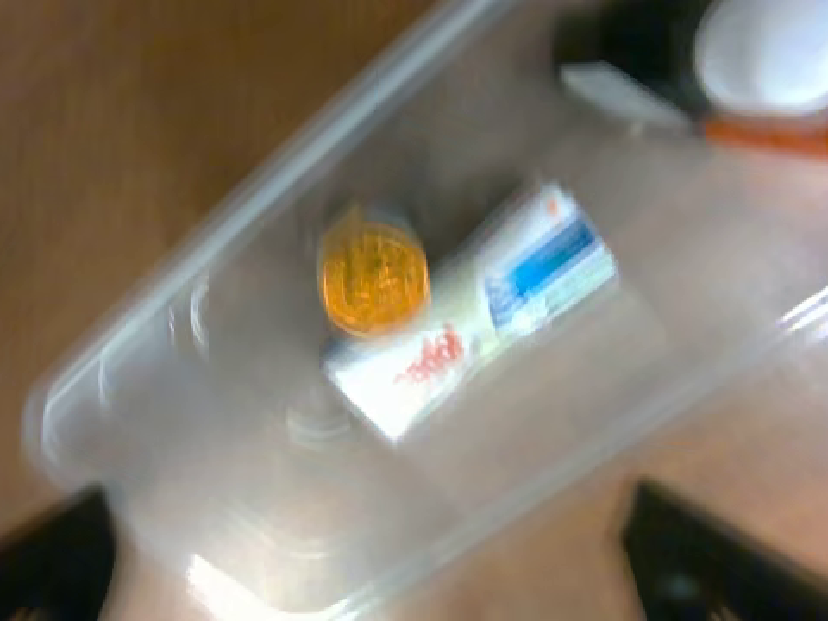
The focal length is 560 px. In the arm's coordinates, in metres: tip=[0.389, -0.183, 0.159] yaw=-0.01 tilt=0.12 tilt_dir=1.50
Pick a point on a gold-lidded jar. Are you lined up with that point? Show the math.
Gold-lidded jar: pixel (371, 269)
Where the gripper would land: (372, 297)
Gap right in the picture ≈ 0.000 m
Gap up in the picture ≈ 0.010 m
Picture right, in the arm's axes = (cos(yaw), sin(yaw)) = (cos(-0.01), sin(-0.01)) = (1.000, -0.010)
Picture up, in the arm's axes = (-sin(yaw), cos(yaw)) = (0.010, 1.000)
Move = gap right · picture right + gap up · picture up = 0.000 · (1.000, -0.010) + 0.010 · (0.010, 1.000) = (0.000, 0.010) m
Goal = tip + move = (0.389, -0.183) + (0.000, 0.010) = (0.389, -0.173) m
Length of the move = √(0.000² + 0.010²) = 0.010 m
Lined up (within 0.02 m)? 0.010 < 0.02, so yes
